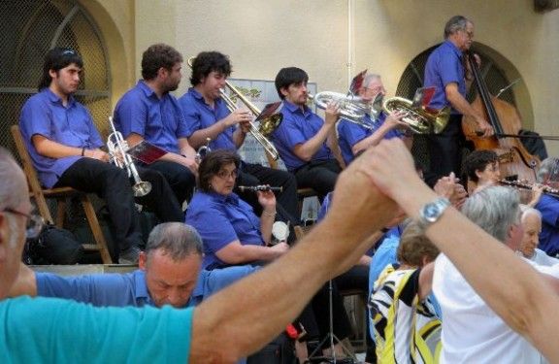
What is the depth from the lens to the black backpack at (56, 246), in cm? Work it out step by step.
Opposite edges: (24, 248), (82, 248)
Physical span parallel to the image plane: about 37.6 cm
Apparent span = 82 - 24 = 58 px
Focal length: about 1040 px
Depth = focal length * physical span / apparent span = 1040 * 37.6 / 58 = 674.2 cm
